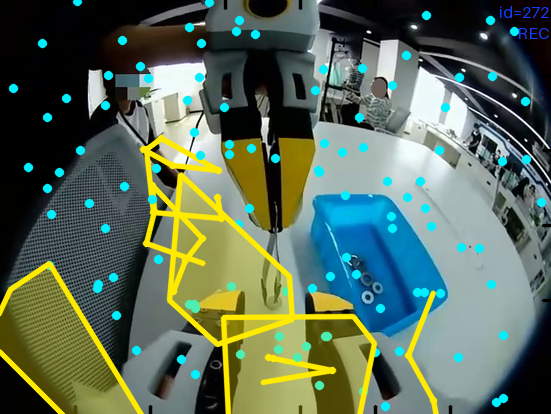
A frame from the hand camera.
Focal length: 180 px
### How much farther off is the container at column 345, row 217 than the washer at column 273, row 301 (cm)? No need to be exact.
7 centimetres

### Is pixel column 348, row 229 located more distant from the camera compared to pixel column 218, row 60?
Yes

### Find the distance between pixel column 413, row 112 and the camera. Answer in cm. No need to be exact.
308 centimetres

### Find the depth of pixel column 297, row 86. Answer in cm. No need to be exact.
10 centimetres

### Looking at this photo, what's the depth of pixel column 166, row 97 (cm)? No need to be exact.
273 centimetres

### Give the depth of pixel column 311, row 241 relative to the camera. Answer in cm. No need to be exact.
23 centimetres

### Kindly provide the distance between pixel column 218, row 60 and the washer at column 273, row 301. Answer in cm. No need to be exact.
21 centimetres

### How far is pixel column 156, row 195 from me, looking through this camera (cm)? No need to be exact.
25 centimetres

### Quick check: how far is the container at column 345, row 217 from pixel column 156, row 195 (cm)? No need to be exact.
29 centimetres

